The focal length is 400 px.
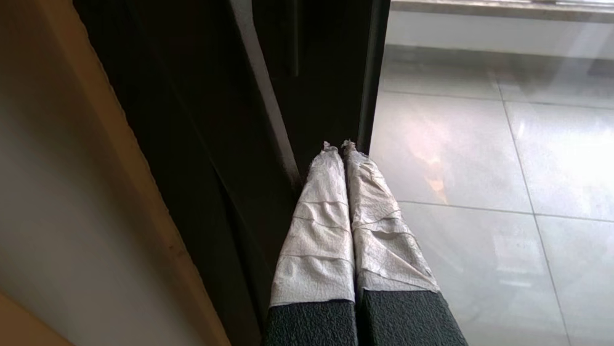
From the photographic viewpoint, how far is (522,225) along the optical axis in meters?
1.283

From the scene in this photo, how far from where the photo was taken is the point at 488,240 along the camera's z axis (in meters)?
1.258

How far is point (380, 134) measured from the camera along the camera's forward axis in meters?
1.563

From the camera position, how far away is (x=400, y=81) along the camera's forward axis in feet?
5.733

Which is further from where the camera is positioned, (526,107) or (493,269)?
(526,107)

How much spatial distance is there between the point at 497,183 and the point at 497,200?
7.0cm

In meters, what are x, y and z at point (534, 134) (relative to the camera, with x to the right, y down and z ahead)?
(0.866, -0.147, 1.518)

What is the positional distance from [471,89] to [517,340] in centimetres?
101.9

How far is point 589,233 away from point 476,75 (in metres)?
0.796

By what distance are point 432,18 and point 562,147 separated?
2.488 ft

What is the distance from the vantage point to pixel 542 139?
4.935 ft

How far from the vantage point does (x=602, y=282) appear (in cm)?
114.6

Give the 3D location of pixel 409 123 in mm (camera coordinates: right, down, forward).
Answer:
(408, -195, 1594)

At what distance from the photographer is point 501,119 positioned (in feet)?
5.155

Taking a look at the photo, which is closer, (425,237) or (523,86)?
(425,237)

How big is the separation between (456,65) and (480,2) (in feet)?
0.873

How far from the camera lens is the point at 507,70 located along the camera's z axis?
1738mm

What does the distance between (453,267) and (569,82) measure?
103.3cm

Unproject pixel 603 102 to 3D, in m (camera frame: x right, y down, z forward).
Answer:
(1.189, -0.283, 1.591)

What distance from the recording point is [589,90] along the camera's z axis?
64.32 inches

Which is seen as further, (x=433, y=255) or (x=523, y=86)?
(x=523, y=86)
